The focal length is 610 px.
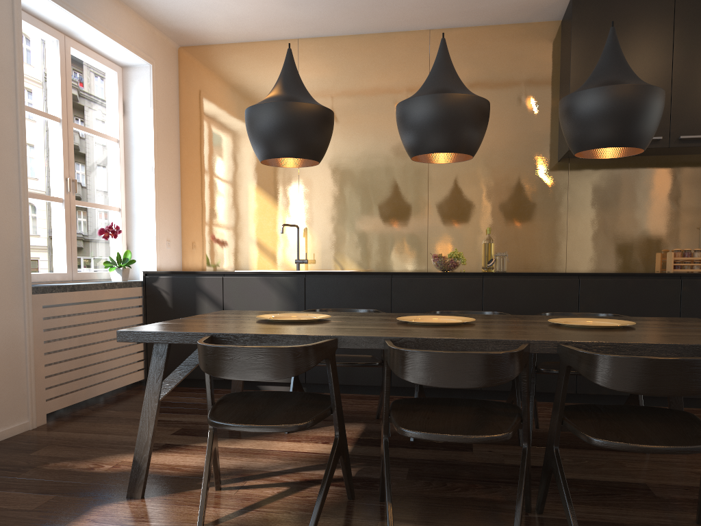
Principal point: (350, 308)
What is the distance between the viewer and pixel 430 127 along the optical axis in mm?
2512

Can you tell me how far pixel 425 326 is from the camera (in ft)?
8.47

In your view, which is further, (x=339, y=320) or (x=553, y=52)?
(x=553, y=52)

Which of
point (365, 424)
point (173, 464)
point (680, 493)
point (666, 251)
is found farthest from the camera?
point (666, 251)

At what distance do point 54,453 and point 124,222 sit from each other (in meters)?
2.31

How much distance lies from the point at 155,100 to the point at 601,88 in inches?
140

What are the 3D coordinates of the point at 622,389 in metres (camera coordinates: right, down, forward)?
(0.82, 0.24, 1.83)

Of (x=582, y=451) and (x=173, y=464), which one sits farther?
(x=582, y=451)

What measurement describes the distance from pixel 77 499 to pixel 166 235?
2.96 metres

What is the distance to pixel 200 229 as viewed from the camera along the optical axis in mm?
5242

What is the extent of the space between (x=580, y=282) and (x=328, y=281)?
1718 mm

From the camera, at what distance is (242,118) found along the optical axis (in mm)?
5103

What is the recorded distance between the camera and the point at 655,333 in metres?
2.31

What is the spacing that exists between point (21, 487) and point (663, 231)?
4.46m

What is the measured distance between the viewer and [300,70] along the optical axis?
4982 millimetres

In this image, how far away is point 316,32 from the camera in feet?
15.9

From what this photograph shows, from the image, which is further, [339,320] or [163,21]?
[163,21]

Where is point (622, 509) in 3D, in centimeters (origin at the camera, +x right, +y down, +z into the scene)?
(105, 78, 233)

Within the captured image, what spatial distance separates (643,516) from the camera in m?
2.27

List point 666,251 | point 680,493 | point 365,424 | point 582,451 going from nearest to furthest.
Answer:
point 680,493 < point 582,451 < point 365,424 < point 666,251

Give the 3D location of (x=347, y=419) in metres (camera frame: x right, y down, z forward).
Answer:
(-0.02, 0.67, 3.68)

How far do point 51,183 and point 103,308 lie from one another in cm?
2337

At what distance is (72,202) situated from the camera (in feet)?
13.7
